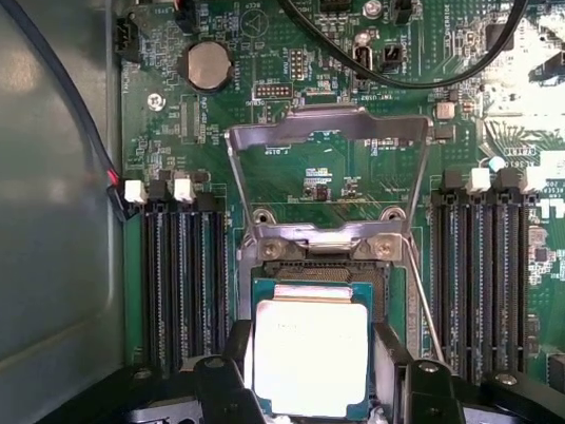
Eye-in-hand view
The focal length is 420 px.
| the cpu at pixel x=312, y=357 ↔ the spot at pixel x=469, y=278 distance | 78 mm |
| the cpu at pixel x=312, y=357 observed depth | 135 mm |
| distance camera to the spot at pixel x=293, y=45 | 179 mm |
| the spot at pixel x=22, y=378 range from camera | 125 mm |
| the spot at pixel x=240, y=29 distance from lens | 181 mm |
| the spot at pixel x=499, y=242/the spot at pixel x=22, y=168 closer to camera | The spot at pixel x=22, y=168 |
